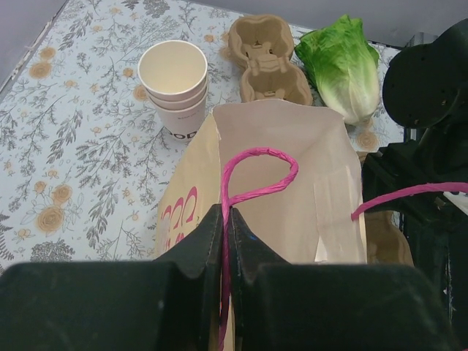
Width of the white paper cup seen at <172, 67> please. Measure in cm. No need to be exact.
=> approx. 9 cm
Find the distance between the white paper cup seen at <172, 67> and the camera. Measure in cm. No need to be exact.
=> approx. 38 cm
